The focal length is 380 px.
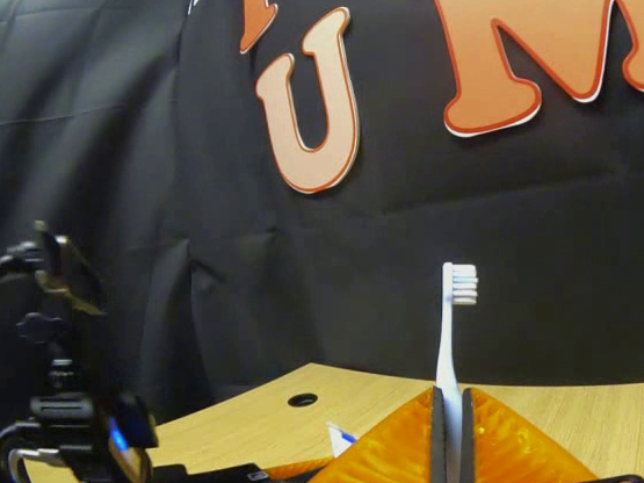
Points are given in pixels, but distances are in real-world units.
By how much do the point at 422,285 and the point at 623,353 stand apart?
26.3 centimetres

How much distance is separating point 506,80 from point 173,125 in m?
0.856

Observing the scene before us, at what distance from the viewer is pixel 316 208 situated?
59.6 centimetres

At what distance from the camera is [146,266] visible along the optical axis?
2.757 ft

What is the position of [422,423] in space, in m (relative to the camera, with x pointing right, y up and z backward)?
(0.030, -0.071, -0.112)

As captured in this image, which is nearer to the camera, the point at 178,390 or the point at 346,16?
the point at 346,16

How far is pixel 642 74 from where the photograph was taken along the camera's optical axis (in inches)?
8.02

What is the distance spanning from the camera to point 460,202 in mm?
391

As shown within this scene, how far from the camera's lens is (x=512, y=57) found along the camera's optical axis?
297mm

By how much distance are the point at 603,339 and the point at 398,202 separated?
30.8 cm

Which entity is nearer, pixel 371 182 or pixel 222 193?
pixel 371 182

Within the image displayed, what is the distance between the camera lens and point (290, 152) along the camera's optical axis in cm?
62.8

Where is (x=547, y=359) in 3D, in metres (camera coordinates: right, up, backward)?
(0.245, -0.159, -0.350)

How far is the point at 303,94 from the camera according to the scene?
0.580 m

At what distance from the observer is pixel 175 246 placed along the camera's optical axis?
2.879ft

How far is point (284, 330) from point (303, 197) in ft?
0.948

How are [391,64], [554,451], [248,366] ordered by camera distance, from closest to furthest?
[554,451], [391,64], [248,366]

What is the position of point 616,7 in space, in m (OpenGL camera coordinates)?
(0.245, 0.255, -0.197)

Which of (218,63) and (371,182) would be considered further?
(218,63)

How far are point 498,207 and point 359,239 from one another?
221mm

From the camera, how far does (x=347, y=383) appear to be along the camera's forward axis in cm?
54.0

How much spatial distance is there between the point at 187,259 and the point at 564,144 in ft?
2.733

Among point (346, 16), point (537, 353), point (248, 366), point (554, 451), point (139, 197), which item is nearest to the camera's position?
point (554, 451)
